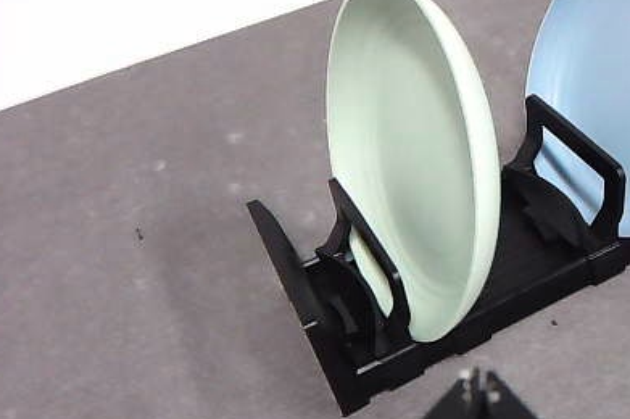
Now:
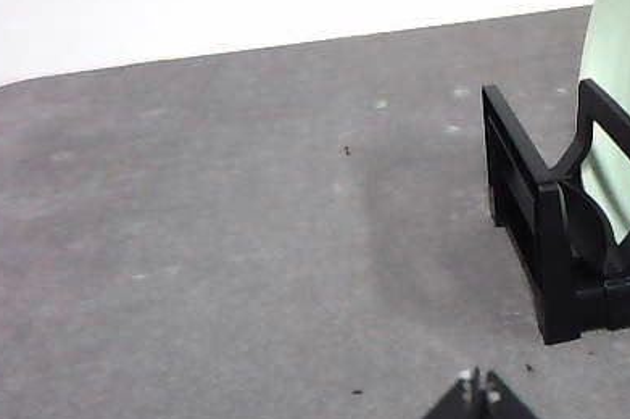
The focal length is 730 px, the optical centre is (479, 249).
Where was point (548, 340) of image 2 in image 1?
[345, 412]
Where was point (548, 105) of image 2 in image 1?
[317, 143]
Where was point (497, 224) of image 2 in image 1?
[290, 297]
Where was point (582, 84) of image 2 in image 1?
[331, 181]
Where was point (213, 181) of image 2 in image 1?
[18, 298]
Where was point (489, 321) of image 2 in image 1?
[297, 403]
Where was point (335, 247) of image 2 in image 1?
[153, 353]
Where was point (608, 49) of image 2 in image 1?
[346, 138]
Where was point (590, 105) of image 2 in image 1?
[340, 202]
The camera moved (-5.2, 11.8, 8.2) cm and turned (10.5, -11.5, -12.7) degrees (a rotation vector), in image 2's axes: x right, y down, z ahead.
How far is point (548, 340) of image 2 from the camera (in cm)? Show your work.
Same point in image 1: (345, 412)
Lens distortion: small
Without the rotation = (345, 412) rotated by (-10.5, 11.5, 12.7) degrees = (440, 535)
Shift in y = 535 - 340 = 195 px
Pixels from centre = 535 - 249 = 286 px
Depth = (focal length · move down - pixels from centre · move ahead) / shift = (730 · 11.8 - 286 · 8.2) / 195 = (8614 - 2345.2) / 195 = 6268.8 / 195 = 32.1 cm
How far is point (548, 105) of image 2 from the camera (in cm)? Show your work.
Same point in image 1: (317, 143)
Lens distortion: small
Without the rotation = (317, 143) rotated by (-10.5, 11.5, 12.7) degrees = (478, 262)
Shift in y = 262 - 105 = 157 px
Pixels from centre = 262 - 249 = 13 px
Depth = (focal length · move down - pixels from centre · move ahead) / shift = (730 · 11.8 - 13 · 8.2) / 157 = (8614 - 106.6) / 157 = 8507.4 / 157 = 54.2 cm
